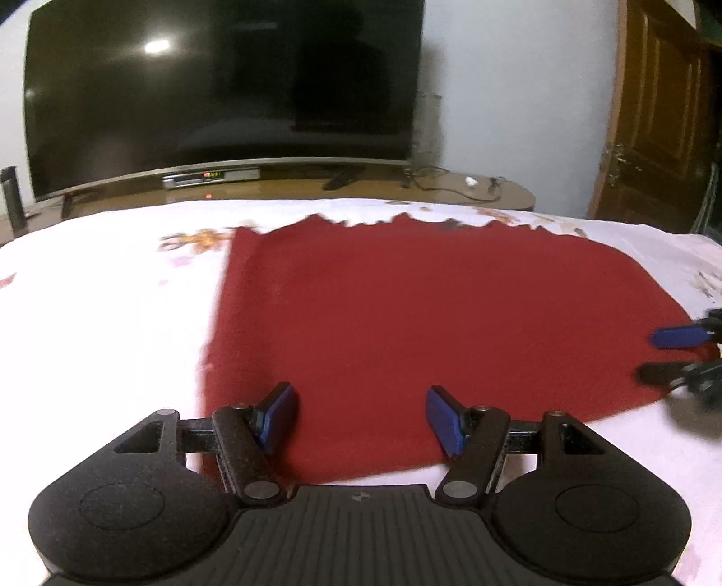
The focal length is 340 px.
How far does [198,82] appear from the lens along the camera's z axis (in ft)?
1.933

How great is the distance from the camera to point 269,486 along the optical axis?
64 millimetres

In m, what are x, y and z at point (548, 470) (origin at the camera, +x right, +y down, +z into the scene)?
(0.043, 0.037, 0.062)

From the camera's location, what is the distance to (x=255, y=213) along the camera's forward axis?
338mm

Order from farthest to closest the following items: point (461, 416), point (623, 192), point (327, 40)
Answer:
point (623, 192) → point (327, 40) → point (461, 416)

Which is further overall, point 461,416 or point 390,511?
point 461,416

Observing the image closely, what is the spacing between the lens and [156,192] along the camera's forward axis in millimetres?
709

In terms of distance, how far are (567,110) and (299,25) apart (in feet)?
3.706

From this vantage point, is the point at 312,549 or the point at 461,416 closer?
the point at 312,549

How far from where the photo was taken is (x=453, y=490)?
0.062 m

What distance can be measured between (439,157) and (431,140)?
0.186 m

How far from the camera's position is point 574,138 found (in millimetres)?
1113

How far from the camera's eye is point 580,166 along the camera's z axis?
1192 millimetres

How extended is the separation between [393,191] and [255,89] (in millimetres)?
421

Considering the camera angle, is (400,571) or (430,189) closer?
(400,571)

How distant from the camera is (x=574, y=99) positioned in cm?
101.1

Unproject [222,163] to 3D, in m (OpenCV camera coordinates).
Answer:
(-0.342, -0.357, 0.722)

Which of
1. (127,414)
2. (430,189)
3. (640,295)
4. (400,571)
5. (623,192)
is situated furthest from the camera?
(623,192)

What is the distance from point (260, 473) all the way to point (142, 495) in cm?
2.8

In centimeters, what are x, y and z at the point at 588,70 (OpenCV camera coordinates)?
(97.7, -103.4, 92.3)

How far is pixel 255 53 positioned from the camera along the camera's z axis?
0.585 meters

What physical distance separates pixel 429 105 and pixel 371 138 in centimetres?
26.4
